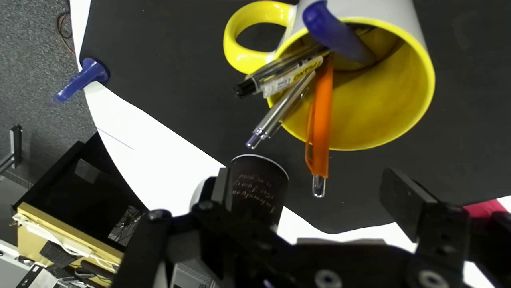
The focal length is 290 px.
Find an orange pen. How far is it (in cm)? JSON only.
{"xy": [318, 126], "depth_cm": 17.1}
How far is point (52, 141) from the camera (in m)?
2.066
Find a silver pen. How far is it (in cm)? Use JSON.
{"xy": [282, 109], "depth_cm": 16.7}
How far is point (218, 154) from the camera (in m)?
0.391
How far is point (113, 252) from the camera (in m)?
1.100
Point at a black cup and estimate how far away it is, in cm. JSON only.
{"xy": [258, 182], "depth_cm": 34.2}
